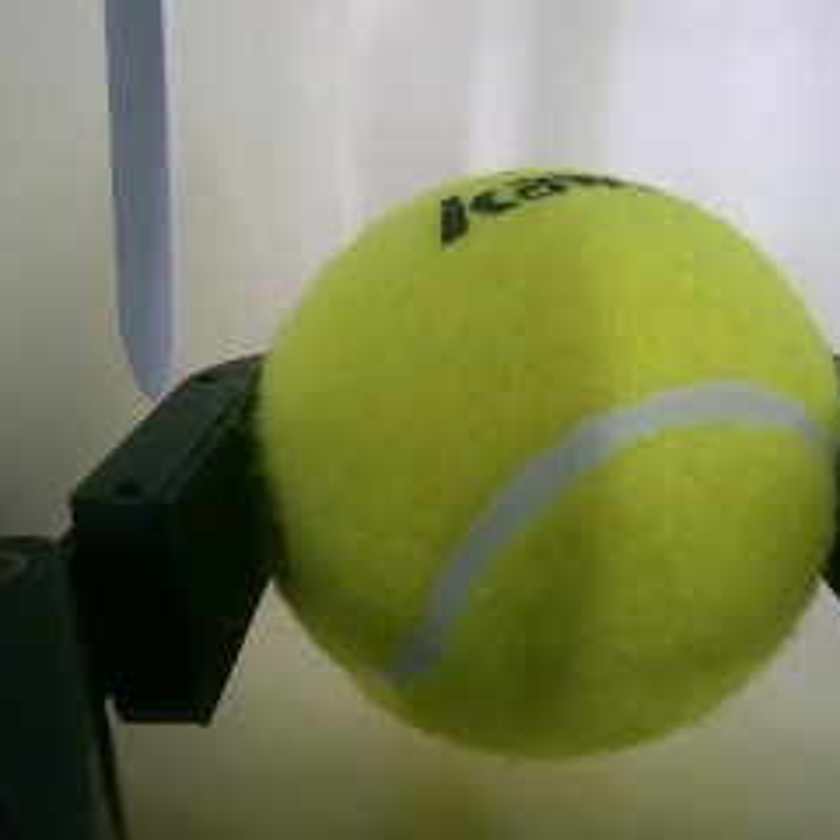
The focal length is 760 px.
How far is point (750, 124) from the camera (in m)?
0.211
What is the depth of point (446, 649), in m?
0.067
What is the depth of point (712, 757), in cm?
22.2
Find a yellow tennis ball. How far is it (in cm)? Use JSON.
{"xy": [551, 421], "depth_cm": 6.3}
